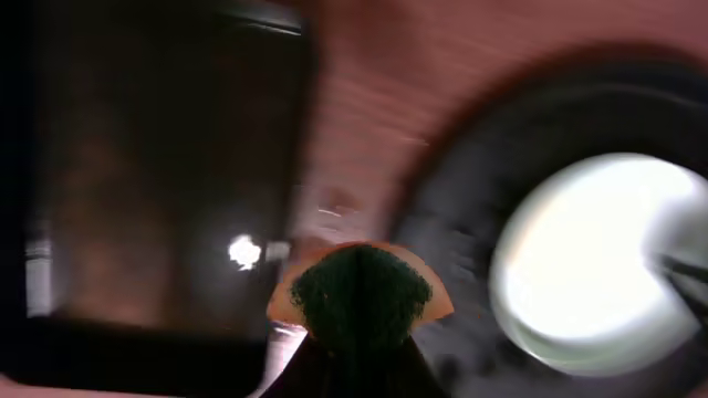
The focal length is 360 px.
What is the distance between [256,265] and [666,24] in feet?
1.126

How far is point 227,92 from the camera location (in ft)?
0.784

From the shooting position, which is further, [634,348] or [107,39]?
[634,348]

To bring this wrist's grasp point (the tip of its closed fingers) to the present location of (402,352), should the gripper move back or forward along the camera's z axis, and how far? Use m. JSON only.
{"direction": "back", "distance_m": 0.027}

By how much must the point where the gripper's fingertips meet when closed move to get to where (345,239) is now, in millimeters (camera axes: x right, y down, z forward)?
(-7, -4, 181)

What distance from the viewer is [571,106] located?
0.260 metres

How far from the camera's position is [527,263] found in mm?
291

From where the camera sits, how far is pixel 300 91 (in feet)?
0.796

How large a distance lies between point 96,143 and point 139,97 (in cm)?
4.4

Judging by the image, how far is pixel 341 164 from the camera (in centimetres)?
26.0

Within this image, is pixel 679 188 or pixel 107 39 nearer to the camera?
pixel 107 39

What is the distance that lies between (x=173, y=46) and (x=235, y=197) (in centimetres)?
10.5

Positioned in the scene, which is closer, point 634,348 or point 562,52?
point 562,52

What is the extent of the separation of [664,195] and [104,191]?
1.373 feet

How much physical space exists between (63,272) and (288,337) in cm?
17.4

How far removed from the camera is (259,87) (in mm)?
240

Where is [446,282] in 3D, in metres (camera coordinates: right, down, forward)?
(0.073, 0.067, 0.290)

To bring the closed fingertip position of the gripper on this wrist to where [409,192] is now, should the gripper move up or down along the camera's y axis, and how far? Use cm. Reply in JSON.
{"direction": "up", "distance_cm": 3.9}

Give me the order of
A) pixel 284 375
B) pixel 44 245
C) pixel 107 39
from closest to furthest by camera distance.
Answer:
pixel 284 375 → pixel 107 39 → pixel 44 245

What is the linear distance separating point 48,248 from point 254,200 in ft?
0.503

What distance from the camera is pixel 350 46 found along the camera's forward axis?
0.239 m

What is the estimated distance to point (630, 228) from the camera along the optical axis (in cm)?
28.4

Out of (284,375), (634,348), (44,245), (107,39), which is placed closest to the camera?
(284,375)

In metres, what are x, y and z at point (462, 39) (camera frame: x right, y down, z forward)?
(0.072, -0.109, 0.243)

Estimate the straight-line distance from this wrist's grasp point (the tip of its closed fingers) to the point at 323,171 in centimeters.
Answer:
17.5

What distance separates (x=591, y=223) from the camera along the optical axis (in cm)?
28.1

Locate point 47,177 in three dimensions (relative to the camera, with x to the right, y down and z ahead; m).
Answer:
(-0.212, -0.016, 0.243)
